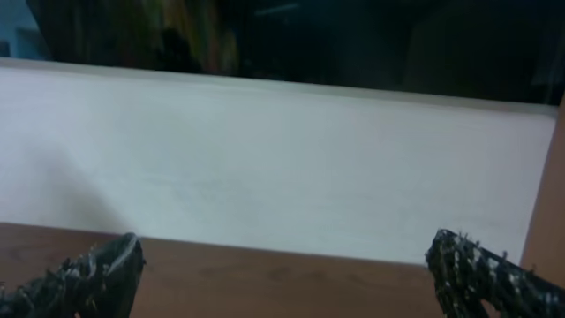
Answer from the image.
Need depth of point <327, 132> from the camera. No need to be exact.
0.61 m.
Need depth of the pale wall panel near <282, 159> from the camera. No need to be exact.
0.63 m.
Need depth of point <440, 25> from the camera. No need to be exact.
0.61 m.
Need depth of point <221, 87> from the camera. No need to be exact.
0.61 m.
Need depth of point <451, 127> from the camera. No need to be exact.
0.60 m.
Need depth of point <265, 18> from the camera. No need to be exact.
0.63 m.
